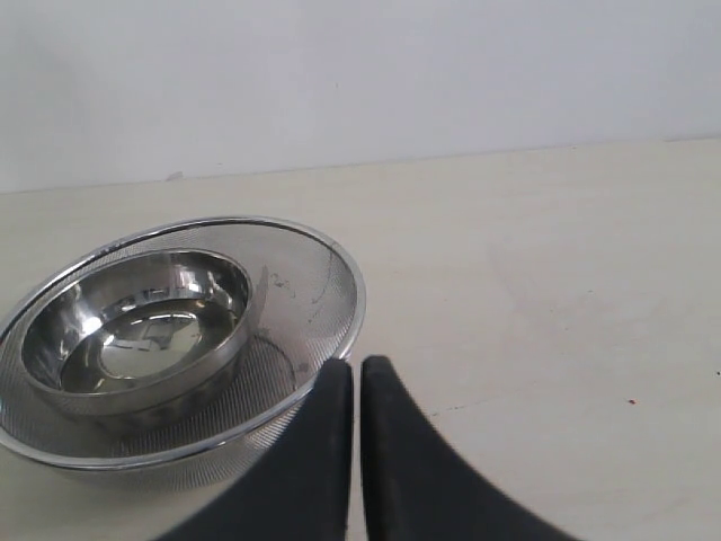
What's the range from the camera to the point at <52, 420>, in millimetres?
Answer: 310
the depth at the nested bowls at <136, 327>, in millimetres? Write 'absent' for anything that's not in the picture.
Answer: 385
